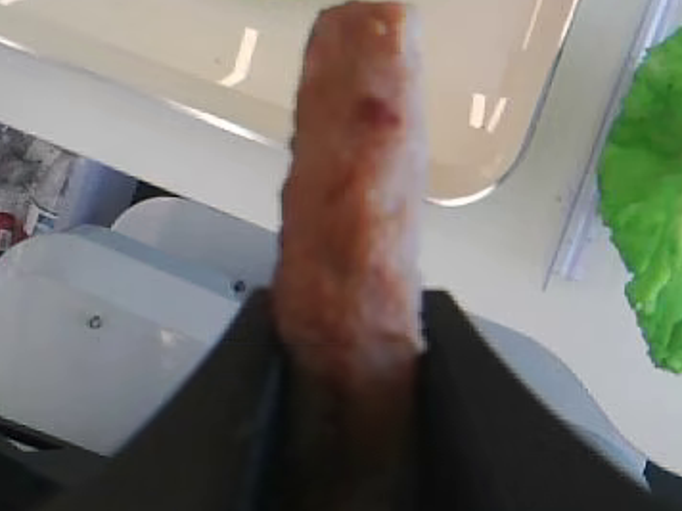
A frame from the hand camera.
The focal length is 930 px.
Input: i need the depth for the surface at 165,475
(a) 7.8 cm
(b) 10.9 cm
(c) 5.5 cm
(d) 4.0 cm
Output: (a) 7.8 cm
Input: Quick sanity check: the meat patty near 345,307 more than 4 cm out from the camera?
(a) No
(b) Yes
Output: (b) Yes
Input: How far is the surface at 25,222 from where the picture was taken?
(a) 112.6 cm
(b) 66.7 cm
Output: (a) 112.6 cm
Input: What's the camera's distance to the surface at 667,175?
(a) 30.4 cm
(b) 64.4 cm
Output: (a) 30.4 cm
